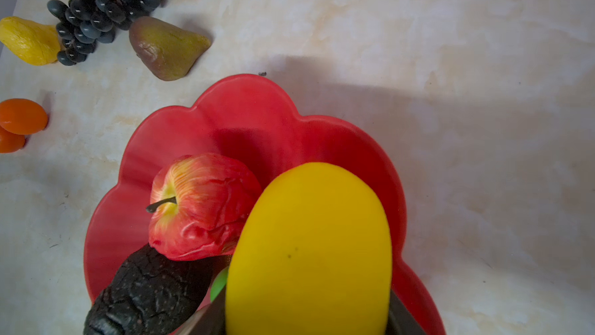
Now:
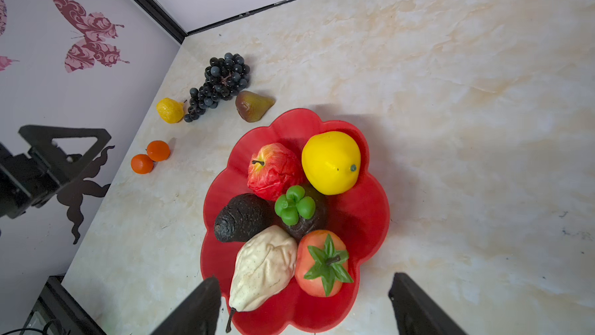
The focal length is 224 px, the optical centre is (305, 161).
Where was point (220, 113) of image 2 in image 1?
[121, 54]
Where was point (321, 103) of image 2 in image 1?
[296, 53]
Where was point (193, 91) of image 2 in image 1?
[56, 7]
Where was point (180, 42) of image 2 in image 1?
out of view
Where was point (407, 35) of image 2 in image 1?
out of view
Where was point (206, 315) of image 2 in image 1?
on the gripper
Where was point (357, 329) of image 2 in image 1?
out of view
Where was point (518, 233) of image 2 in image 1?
out of view
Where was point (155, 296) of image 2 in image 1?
out of view
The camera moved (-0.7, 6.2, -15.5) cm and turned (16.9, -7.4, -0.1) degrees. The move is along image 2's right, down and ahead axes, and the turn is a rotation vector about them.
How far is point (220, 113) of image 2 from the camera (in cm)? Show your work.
In image 1: (121, 54)
Lens distortion: small, but non-square pixels can throw off triangulation
Depth by eye: about 48.7 cm
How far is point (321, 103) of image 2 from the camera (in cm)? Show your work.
In image 1: (296, 53)
Lens distortion: small, but non-square pixels can throw off triangulation
Depth by eye: about 37.2 cm
